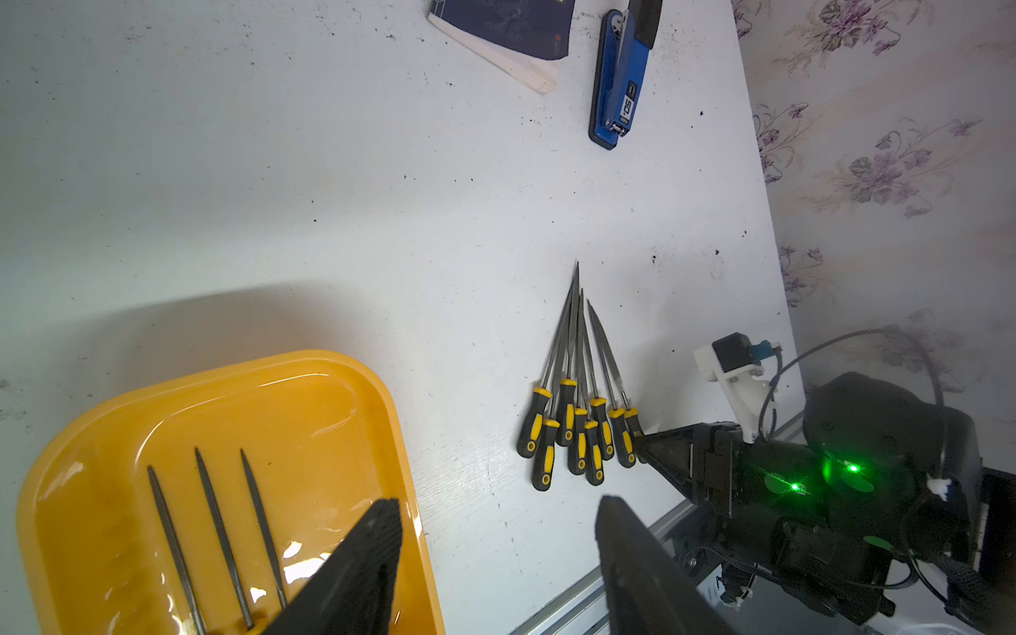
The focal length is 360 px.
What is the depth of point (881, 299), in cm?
53.6
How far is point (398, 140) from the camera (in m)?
0.305
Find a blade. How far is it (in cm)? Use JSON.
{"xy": [594, 318], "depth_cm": 38.9}
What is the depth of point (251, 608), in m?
0.241
